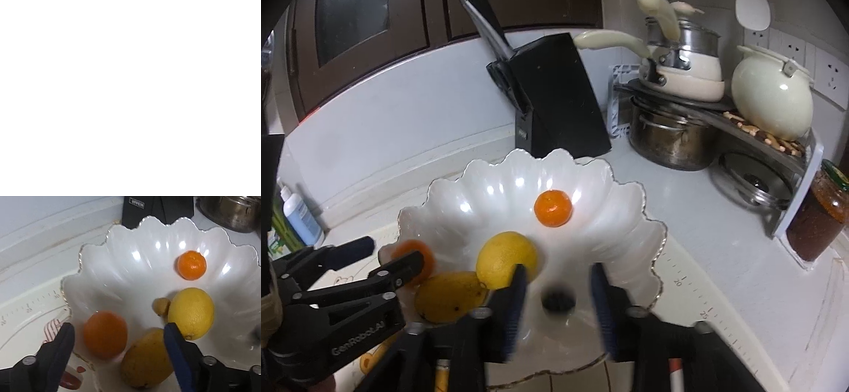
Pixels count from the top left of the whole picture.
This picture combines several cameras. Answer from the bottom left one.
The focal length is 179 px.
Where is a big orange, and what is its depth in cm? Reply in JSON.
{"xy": [105, 334], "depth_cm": 14.8}
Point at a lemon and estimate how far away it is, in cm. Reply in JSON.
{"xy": [191, 312], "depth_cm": 17.2}
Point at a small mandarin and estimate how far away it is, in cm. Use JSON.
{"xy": [191, 265], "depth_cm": 24.5}
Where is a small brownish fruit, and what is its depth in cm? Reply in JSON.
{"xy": [161, 306], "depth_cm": 21.4}
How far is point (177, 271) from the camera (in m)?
0.28
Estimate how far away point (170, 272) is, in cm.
27.8
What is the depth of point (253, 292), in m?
0.21
